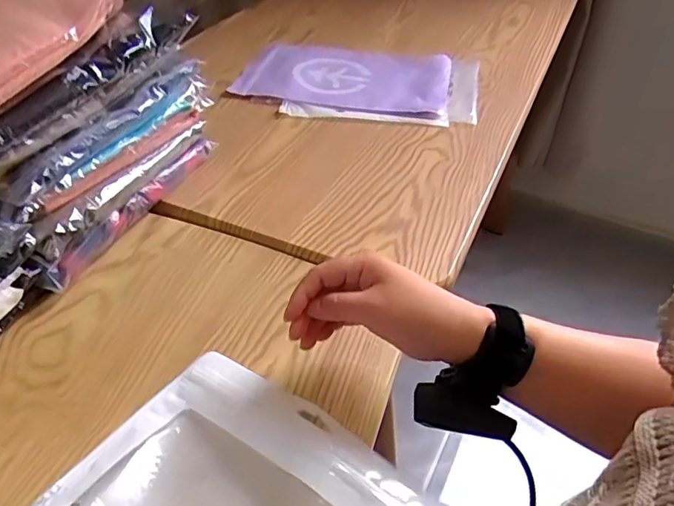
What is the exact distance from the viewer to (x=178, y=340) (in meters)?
0.469

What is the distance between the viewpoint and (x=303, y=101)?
2.580 ft

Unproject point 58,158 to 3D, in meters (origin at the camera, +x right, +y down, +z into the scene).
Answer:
(-0.237, -0.081, 0.446)

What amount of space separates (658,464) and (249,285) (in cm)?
36.7

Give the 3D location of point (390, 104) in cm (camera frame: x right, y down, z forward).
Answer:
(7.8, -22.0, 80.6)

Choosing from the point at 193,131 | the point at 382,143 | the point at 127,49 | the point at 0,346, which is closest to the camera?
the point at 0,346

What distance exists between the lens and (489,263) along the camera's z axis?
1797 mm

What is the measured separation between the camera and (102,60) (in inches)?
18.90

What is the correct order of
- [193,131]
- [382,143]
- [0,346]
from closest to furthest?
[0,346] < [193,131] < [382,143]

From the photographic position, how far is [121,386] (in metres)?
0.432

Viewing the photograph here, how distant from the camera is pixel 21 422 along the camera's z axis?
0.399 meters

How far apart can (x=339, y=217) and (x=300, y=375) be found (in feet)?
0.681

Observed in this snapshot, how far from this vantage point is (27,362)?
441mm

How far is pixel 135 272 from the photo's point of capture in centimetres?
52.4

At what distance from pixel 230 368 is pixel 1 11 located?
35.9 cm

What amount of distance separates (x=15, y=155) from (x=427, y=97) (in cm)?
56.4

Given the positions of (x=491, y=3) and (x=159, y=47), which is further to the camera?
(x=491, y=3)

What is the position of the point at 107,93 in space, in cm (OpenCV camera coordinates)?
(-21.9, -15.1, 50.0)

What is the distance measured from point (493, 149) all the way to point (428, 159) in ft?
0.369

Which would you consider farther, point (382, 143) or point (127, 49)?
point (382, 143)

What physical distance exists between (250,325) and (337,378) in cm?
9.5

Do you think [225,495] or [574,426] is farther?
[574,426]

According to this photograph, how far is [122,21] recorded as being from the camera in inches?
20.22
